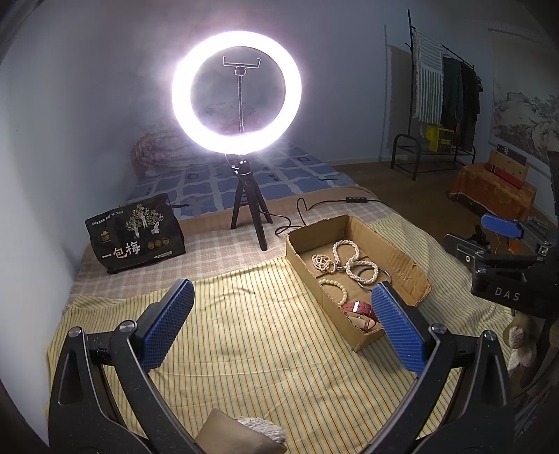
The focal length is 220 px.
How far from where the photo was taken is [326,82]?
5.089 ft

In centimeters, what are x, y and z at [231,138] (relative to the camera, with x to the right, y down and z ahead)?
(-9.7, -16.4, 40.0)

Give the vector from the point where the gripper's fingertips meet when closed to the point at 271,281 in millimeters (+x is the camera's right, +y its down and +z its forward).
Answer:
(-18, 82, 272)

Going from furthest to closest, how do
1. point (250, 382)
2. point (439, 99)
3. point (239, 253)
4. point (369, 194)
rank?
1. point (439, 99)
2. point (369, 194)
3. point (239, 253)
4. point (250, 382)

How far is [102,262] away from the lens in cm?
38.5

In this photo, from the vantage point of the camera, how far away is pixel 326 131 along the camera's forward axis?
179.7 centimetres

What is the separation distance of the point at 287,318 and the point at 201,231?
13.69 inches

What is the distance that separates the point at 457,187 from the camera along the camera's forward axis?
1281 mm

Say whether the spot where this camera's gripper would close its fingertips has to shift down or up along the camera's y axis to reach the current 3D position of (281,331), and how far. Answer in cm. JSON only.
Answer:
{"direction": "down", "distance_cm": 14.2}

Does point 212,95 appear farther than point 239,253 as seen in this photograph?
No

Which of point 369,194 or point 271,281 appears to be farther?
point 369,194

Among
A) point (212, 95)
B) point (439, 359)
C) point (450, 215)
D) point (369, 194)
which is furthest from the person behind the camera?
point (450, 215)

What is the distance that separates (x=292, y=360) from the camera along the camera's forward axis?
268mm

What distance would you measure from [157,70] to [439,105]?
2.482 metres

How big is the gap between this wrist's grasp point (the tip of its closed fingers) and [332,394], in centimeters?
23.1

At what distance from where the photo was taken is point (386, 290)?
0.311ft

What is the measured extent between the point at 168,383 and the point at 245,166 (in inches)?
17.41

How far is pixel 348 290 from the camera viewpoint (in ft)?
1.211

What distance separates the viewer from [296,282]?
1.307 ft

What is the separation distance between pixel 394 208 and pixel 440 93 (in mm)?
1460

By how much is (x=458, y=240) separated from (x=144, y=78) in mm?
1702

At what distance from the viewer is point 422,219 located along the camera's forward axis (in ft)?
3.778

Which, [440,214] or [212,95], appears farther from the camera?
[440,214]

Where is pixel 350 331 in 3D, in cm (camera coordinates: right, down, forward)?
(9.9, 15.8, 26.4)

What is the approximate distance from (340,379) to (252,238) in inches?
14.91

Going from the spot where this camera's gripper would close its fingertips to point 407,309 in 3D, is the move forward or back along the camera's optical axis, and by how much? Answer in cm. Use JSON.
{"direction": "back", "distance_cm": 5.2}

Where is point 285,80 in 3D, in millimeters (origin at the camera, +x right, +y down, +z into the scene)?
(10, -286, 371)
